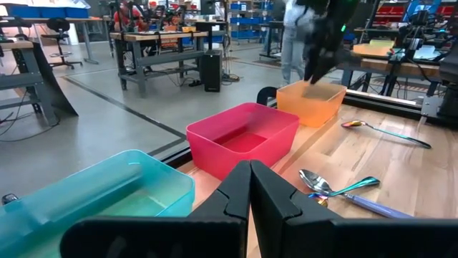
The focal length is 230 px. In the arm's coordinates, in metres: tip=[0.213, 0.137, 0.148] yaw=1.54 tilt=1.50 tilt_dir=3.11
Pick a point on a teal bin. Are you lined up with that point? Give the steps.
Teal bin: at (107, 197)
Spot straight below the gripper: below the image
Error right in the image ≈ -0.166 m
Error up in the image ≈ 0.143 m
Image right, in the arm's axes = (cos(yaw), sin(yaw)) = (cos(1.54), sin(1.54)) = (0.031, 1.000)
Image up, in the arm's axes = (-sin(yaw), cos(yaw)) = (-1.000, 0.031)
Move = error right × image right + error up × image up = -0.166 × (0.031, 1.000) + 0.143 × (-1.000, 0.031) = (-0.148, -0.162) m
Goal = tip + move = (0.213, 0.137) + (-0.148, -0.162) = (0.065, -0.025) m
Distance to move = √((-0.148)² + (-0.162)²) = 0.219 m
Lined up (within 0.02 m)? 0.219 ≥ 0.02, so no
